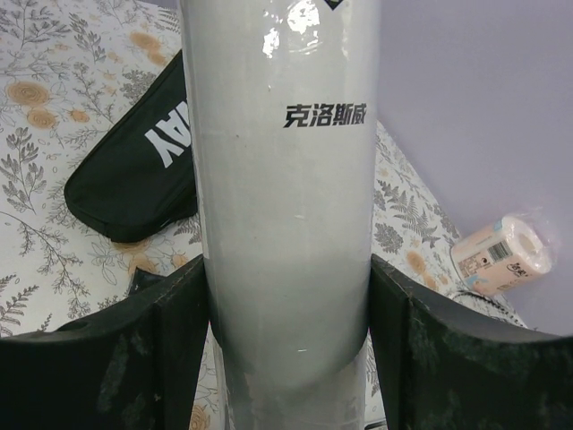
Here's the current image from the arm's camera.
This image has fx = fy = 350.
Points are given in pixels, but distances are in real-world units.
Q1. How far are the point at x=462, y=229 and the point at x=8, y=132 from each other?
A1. 28.7 inches.

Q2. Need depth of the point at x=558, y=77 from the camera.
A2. 21.1 inches.

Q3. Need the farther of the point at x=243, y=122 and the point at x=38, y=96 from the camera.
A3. The point at x=38, y=96.

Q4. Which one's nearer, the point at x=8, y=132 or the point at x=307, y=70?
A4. The point at x=307, y=70.

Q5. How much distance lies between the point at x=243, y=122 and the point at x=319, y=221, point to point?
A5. 1.3 inches.

